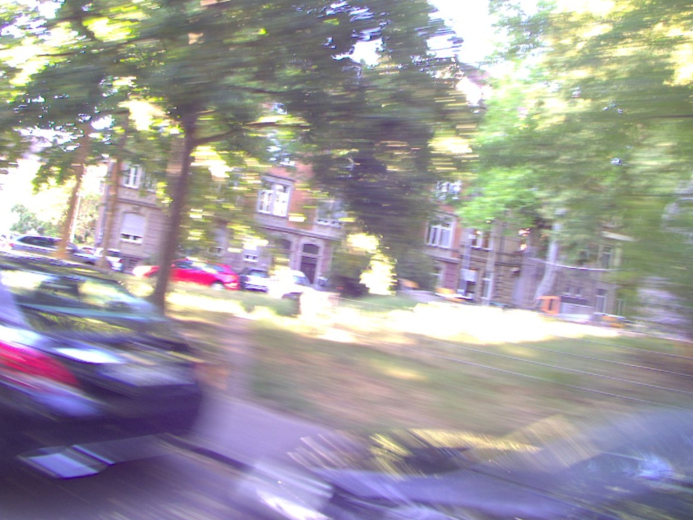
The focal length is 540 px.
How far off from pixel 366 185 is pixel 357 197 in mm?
192

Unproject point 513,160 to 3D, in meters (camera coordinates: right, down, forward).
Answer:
(1.86, -1.06, 6.06)

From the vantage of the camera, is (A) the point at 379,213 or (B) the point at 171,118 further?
(A) the point at 379,213

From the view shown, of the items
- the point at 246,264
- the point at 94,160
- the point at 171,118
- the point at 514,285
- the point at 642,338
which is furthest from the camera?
the point at 514,285

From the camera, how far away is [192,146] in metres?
9.72

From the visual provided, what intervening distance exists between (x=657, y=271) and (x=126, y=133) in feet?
57.8

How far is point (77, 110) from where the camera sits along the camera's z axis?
19.6ft

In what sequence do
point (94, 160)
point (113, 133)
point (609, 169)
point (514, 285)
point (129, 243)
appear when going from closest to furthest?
1. point (609, 169)
2. point (113, 133)
3. point (94, 160)
4. point (129, 243)
5. point (514, 285)

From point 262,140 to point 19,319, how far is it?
3.45 metres

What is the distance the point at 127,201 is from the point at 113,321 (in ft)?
118

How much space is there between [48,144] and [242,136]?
97.7 inches

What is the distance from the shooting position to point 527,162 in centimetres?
599

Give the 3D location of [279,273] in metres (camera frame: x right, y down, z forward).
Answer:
(-1.61, 0.33, 13.04)

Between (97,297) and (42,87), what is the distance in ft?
12.7

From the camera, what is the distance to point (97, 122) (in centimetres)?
605

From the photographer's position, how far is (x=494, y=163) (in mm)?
5888

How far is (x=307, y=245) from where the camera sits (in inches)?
1613

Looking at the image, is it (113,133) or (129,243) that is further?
(129,243)

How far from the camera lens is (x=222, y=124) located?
5.80 meters

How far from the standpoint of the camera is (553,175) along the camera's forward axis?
682cm

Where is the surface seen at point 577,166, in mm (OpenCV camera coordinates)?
(2782, -1076, 6550)

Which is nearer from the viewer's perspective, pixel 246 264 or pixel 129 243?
pixel 129 243

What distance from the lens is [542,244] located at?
4104cm
